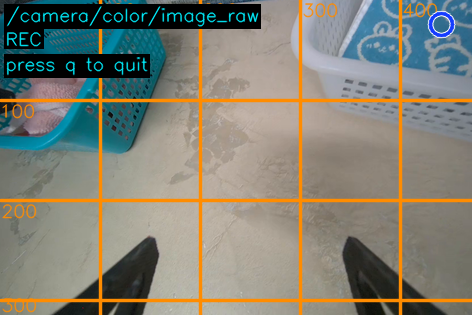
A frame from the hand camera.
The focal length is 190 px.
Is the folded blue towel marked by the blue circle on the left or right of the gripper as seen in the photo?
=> right
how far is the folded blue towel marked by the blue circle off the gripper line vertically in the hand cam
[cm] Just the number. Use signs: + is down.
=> -10.1
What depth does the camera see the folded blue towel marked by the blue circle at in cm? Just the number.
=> 20.6
